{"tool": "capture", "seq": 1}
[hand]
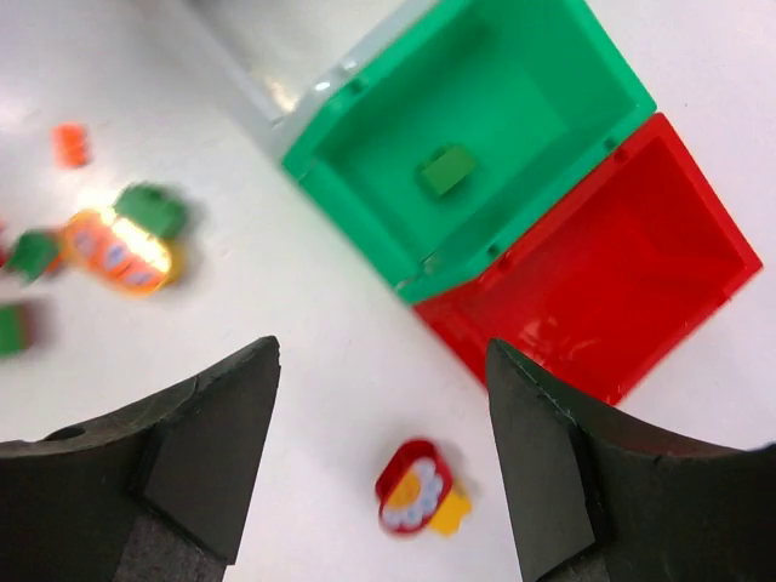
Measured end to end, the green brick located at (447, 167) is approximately 3.3 centimeters.
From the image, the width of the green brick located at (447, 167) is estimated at 2.1 centimeters.
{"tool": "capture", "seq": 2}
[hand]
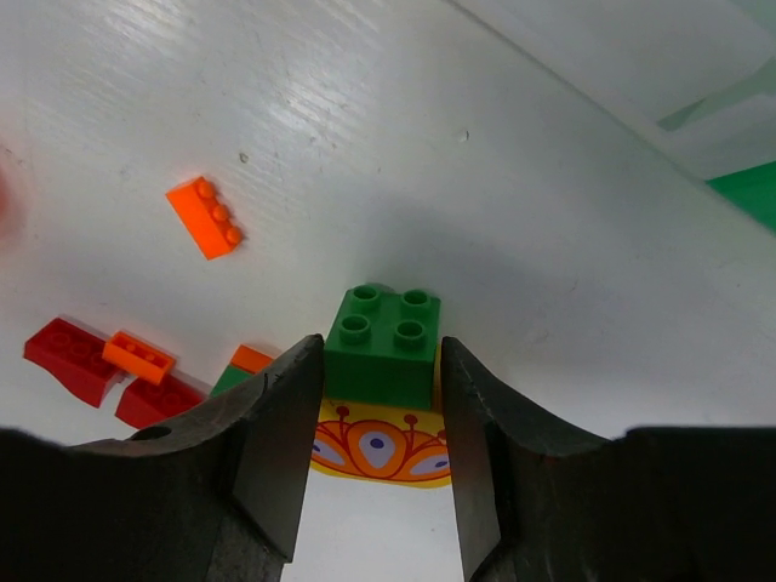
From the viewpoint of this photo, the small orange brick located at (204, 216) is 14.4 centimeters away.
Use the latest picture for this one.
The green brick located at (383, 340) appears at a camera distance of 13.7 centimeters.
